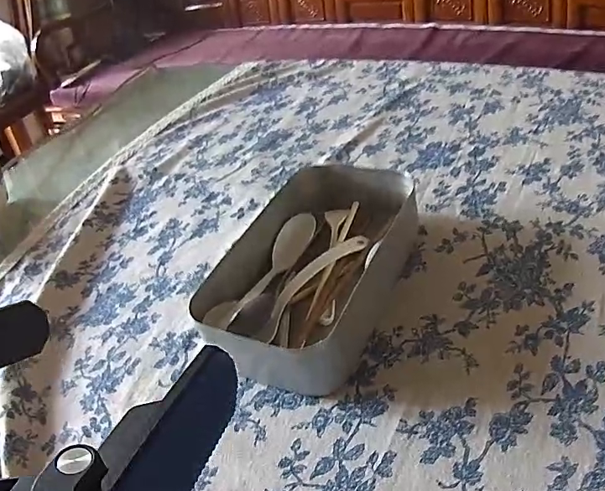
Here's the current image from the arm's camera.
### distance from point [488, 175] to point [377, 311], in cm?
21.8

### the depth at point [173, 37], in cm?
178.7

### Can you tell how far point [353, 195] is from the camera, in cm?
48.5

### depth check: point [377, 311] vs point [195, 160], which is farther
point [195, 160]

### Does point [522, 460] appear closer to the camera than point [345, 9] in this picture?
yep

